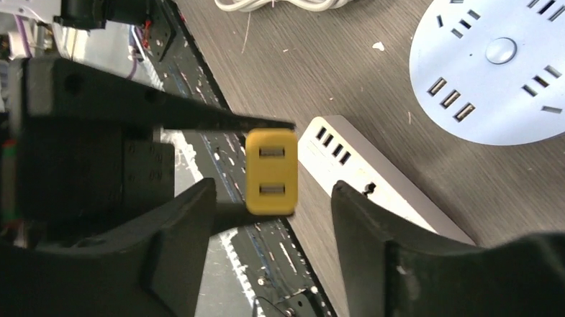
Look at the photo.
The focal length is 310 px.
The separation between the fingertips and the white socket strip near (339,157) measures 12.2 cm.
